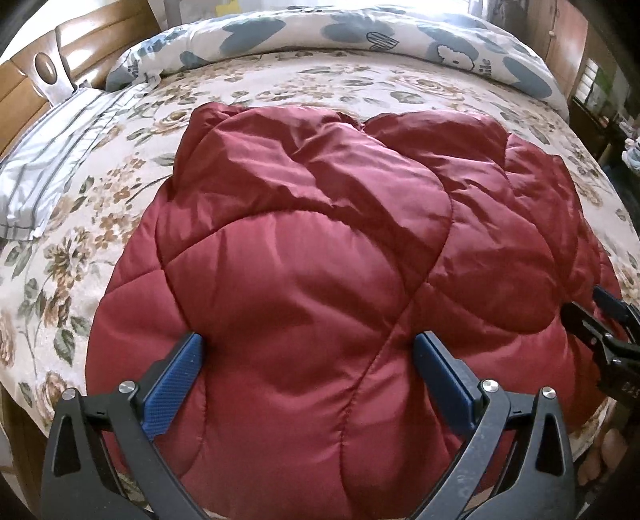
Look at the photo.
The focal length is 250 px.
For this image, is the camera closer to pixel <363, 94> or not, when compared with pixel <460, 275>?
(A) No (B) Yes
A
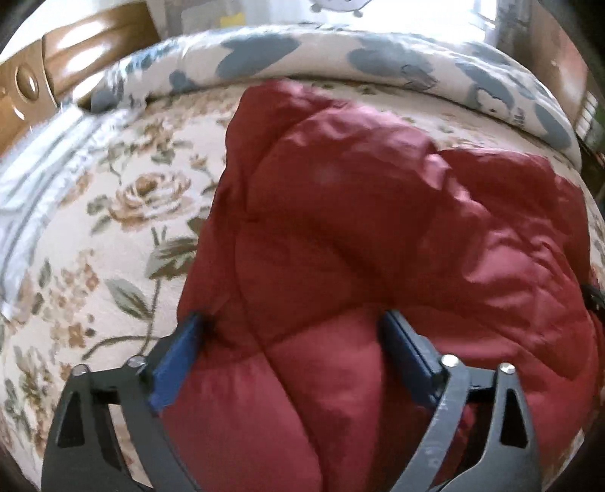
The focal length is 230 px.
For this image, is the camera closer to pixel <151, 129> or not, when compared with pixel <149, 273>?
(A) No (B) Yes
A
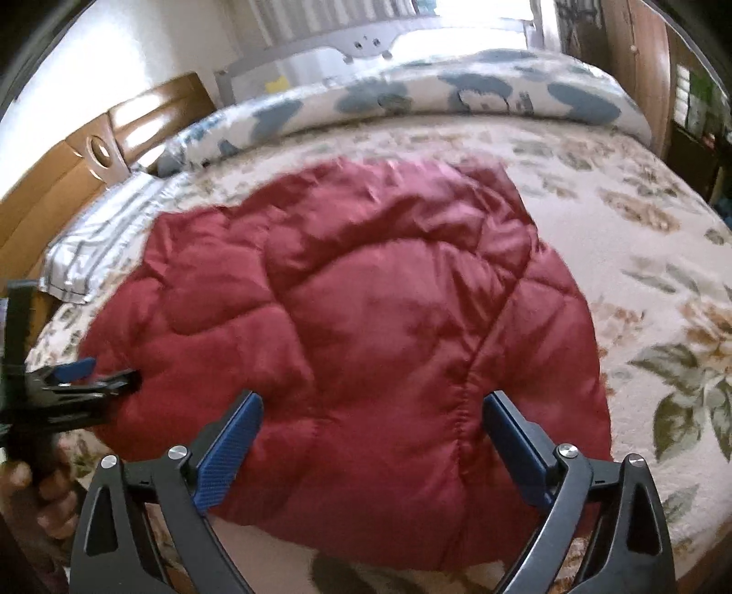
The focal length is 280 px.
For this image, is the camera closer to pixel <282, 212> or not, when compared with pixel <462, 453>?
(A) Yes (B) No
B
